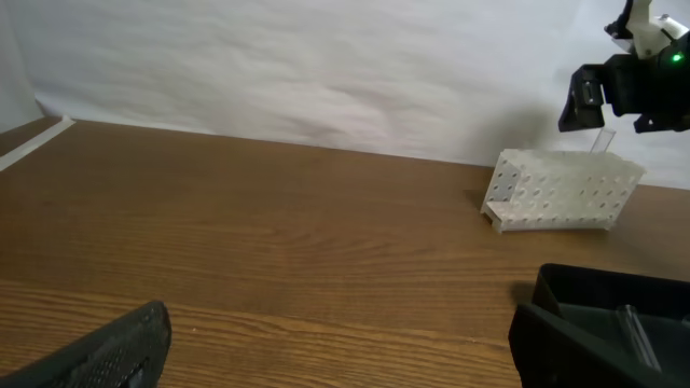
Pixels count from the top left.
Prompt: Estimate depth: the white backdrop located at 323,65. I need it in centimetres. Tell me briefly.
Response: The white backdrop located at 323,65 has a depth from the camera of 57.1 cm.

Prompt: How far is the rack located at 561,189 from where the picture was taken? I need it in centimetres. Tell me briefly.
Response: The z-distance from the camera to the rack located at 561,189 is 43.6 cm.

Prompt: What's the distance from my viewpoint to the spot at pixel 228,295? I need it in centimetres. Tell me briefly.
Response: The spot at pixel 228,295 sits 32.4 cm from the camera.

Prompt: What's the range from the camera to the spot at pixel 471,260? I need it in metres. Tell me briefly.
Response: The distance between the lens and the spot at pixel 471,260 is 0.403 m.

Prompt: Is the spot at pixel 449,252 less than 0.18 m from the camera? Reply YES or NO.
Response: NO.

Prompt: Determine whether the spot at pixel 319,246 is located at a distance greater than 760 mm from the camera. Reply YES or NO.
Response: NO.

